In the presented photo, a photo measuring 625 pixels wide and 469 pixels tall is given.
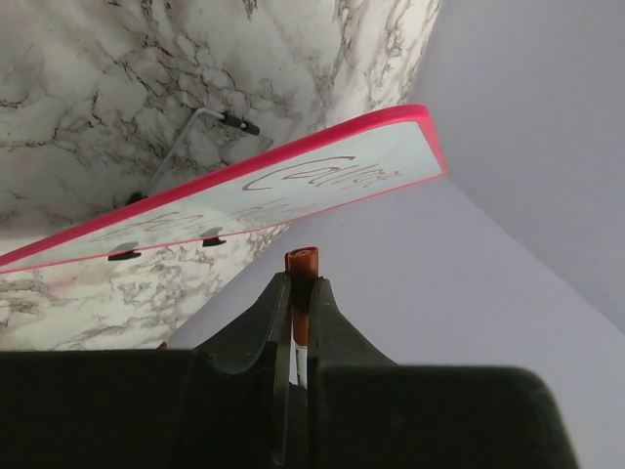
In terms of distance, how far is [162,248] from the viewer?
1.584ft

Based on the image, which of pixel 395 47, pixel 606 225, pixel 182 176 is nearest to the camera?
pixel 182 176

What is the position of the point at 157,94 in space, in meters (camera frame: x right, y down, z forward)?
(-0.121, -0.112, 0.293)

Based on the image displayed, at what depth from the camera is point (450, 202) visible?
88.6 centimetres

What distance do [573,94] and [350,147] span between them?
1.655 feet

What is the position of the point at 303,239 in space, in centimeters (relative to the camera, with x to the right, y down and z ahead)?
(-2.7, 0.2, 86.1)

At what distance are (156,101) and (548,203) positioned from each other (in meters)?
0.687

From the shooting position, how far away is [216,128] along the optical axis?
380 millimetres

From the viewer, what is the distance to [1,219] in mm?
271

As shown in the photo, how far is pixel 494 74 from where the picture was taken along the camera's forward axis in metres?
0.593

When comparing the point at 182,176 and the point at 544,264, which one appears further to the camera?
the point at 544,264

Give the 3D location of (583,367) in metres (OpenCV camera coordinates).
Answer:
(0.562, 0.270, 0.792)

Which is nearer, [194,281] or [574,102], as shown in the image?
[574,102]

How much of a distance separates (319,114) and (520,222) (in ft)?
1.712

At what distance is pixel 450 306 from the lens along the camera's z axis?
2.716ft

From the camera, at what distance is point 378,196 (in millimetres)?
891

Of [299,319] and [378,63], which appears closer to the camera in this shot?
[299,319]

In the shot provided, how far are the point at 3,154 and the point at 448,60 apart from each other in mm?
635

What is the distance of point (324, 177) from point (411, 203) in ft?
2.218

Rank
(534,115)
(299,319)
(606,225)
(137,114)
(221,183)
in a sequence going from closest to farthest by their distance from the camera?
(299,319)
(221,183)
(137,114)
(534,115)
(606,225)

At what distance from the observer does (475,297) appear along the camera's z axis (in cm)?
83.2

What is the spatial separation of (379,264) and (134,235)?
0.640m

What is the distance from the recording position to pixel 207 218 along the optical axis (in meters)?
0.291
